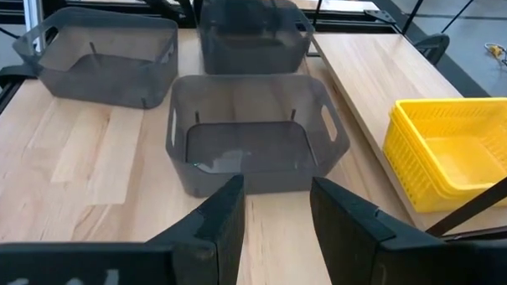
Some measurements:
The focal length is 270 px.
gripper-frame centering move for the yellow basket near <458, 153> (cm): right 24.6, down 8.1
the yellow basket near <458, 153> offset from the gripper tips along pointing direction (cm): 21.5
